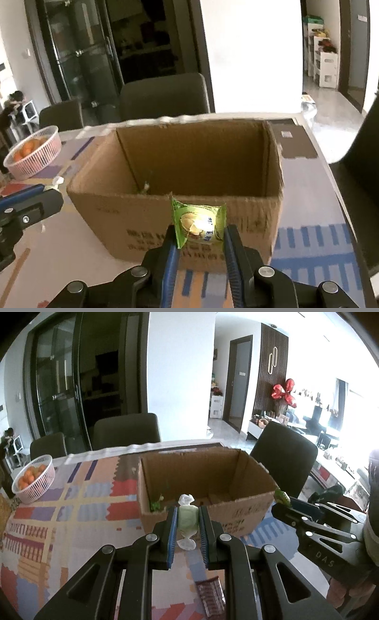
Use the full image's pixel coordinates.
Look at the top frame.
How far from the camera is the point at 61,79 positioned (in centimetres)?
171.6

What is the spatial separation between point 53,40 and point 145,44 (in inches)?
72.96

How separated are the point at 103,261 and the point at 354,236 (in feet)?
1.32

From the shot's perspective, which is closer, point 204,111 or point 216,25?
point 204,111

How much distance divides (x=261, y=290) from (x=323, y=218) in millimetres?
300

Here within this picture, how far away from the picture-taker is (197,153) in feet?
1.05

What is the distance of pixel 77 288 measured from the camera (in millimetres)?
60

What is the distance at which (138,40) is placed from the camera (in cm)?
310.8

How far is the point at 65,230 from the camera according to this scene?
1.205ft

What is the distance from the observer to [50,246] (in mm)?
334

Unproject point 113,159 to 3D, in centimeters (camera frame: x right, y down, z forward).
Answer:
(-11.8, 0.7, 32.2)

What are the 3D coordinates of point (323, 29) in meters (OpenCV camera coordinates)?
(2.300, -2.275, 2.803)

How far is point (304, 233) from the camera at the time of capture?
27.7cm

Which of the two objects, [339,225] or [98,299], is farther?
[339,225]

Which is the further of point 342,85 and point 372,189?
point 342,85

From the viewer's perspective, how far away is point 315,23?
2.81 metres

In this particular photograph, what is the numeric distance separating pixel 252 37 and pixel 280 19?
0.21m

